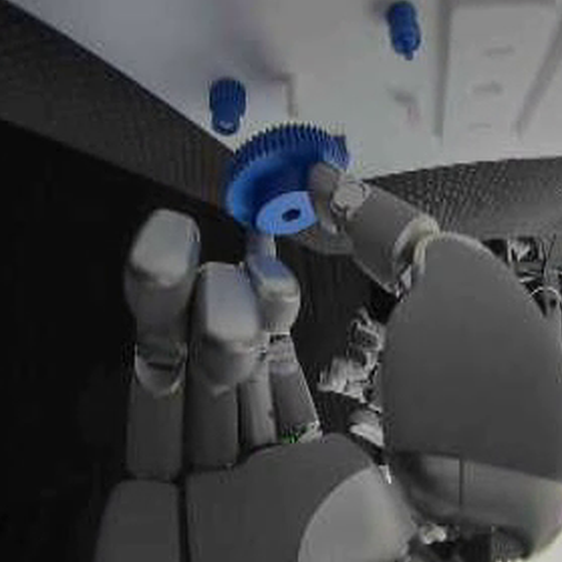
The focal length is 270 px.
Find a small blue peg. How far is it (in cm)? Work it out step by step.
Position in the image: (224, 105)
Edges: (227, 77), (227, 135)
Span in the image = 135 − 77 = 58 px
Real span ≈ 2.8 cm
Depth = focal length × real span ÷ span in the image = 270 × 2.8 ÷ 58 = 13.0 cm
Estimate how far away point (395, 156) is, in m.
0.23
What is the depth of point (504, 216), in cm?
41.3
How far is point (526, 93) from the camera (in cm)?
12.9
